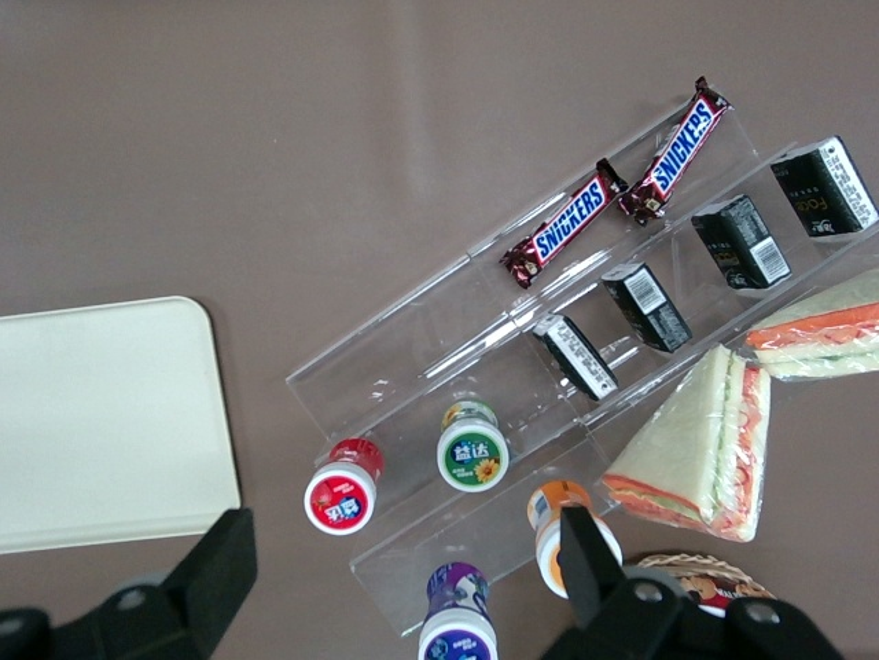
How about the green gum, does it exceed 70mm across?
No.
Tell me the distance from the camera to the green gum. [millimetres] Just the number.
407
